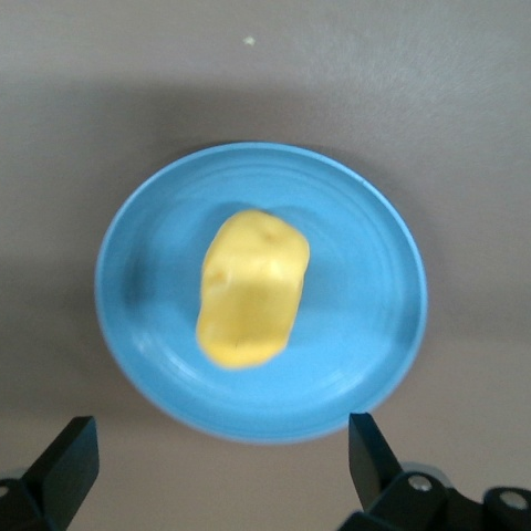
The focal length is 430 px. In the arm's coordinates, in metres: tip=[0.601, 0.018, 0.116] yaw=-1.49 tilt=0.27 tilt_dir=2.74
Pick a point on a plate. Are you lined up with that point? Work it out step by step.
Plate: at (351, 351)
Spot straight below the gripper: (248, 325)
Offset right in the picture: about 0.063 m
Offset up in the picture: about -0.037 m
Picture right, in the arm's axes = (cos(yaw), sin(yaw)) = (cos(-1.49), sin(-1.49)) = (0.081, -0.997)
Picture up, in the arm's axes = (-sin(yaw), cos(yaw)) = (0.997, 0.081)
Move = offset right * picture right + offset up * picture up = 0.063 * (0.081, -0.997) + (-0.037) * (0.997, 0.081) = (-0.032, -0.066) m
Goal = tip + move = (0.601, 0.018) + (-0.032, -0.066) = (0.569, -0.048) m
Length of the move = sqrt((-0.032)^2 + (-0.066)^2) = 0.073 m
Lined up (within 0.02 m)? 0.073 >= 0.02, so no
